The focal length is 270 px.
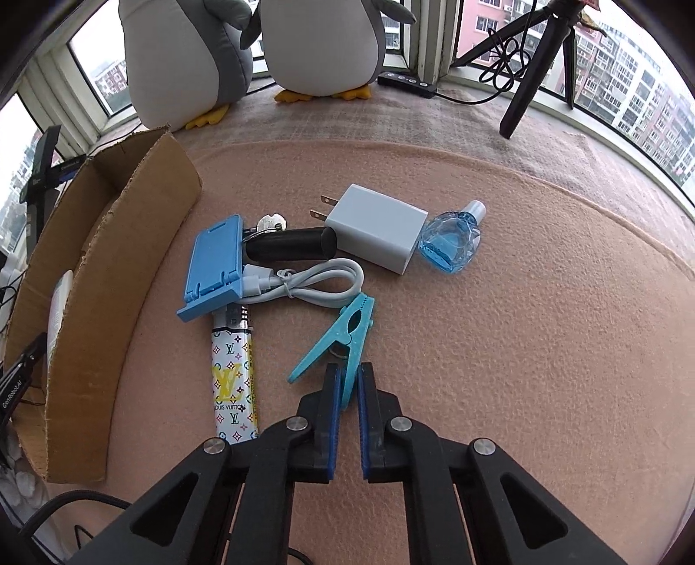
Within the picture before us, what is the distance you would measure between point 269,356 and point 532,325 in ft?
0.483

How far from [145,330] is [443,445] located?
182mm

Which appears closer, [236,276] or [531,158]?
[236,276]

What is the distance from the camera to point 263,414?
4.79 inches

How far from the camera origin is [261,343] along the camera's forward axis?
0.443 feet

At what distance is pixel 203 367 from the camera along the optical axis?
13.2cm

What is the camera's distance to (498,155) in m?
0.181

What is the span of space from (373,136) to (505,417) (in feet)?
0.726

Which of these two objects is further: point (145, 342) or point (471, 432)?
point (145, 342)

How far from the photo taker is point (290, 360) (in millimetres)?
131

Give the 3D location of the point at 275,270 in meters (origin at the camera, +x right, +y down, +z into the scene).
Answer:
(-0.042, -0.017, 0.148)

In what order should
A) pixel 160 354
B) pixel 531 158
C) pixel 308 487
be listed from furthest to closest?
pixel 531 158 > pixel 160 354 > pixel 308 487

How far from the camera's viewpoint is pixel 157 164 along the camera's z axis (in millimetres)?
121

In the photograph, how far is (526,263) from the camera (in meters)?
0.141

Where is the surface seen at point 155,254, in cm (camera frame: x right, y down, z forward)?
(-13.3, -3.2, 14.7)

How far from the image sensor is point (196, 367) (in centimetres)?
13.2

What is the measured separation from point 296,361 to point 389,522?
9.7cm
